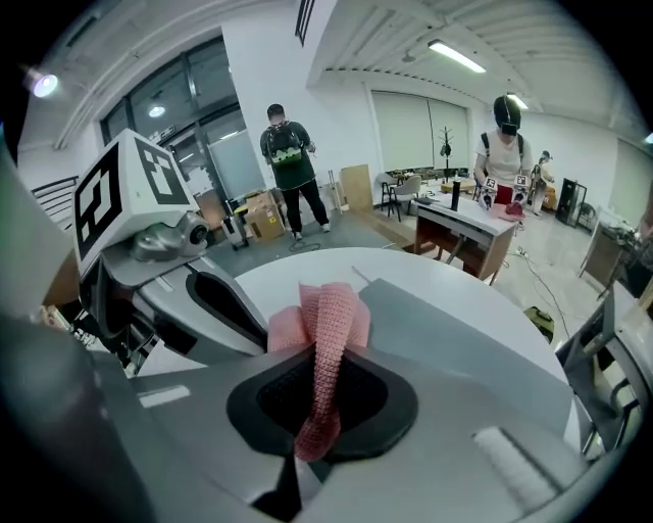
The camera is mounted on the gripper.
the surface at (227, 136) z-depth (metres) ... 2.10
viewer distance to the surface at (468, 268) (metres) ... 1.14
far object the surface at (409, 227) vs the surface at (310, 216) ... surface at (310, 216)
